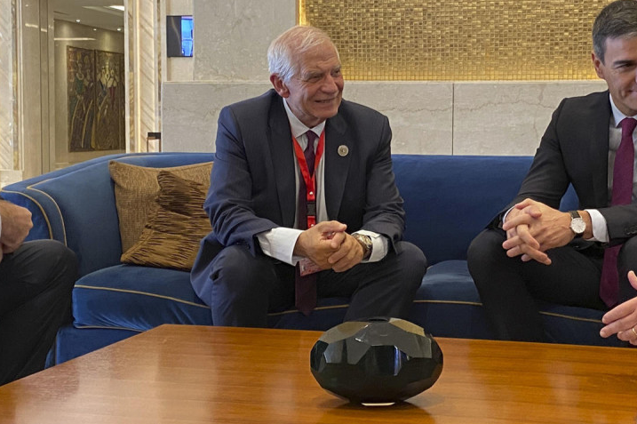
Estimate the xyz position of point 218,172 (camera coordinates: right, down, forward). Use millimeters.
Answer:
(-296, -119, 2949)

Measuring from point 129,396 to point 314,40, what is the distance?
1511 mm

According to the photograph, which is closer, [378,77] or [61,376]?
[61,376]

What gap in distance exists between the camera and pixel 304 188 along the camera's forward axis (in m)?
2.96

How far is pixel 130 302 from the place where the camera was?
2953 millimetres

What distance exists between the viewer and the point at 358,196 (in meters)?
2.98

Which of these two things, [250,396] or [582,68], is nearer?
[250,396]

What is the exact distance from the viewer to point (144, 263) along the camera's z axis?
3.19 m

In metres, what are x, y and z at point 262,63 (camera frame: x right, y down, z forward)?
(-0.25, -0.67, 4.41)

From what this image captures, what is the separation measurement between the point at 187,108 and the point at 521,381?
301cm

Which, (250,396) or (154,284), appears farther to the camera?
(154,284)

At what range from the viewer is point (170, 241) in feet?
10.5

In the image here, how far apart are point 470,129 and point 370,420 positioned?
9.13ft

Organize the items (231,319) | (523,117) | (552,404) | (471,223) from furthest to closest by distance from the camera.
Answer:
(523,117) > (471,223) > (231,319) > (552,404)

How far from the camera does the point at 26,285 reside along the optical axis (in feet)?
8.43

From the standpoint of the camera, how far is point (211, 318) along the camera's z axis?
9.61 feet

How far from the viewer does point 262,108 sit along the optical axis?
2973 millimetres

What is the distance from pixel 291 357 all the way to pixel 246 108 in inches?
47.4

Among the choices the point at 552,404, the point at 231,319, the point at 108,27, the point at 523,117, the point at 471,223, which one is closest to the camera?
the point at 552,404

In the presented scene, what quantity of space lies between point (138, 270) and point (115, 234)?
30cm

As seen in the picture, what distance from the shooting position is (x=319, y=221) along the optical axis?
9.69 ft

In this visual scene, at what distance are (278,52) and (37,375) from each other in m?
1.40

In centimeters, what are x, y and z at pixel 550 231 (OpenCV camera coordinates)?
(61, 5, 252)
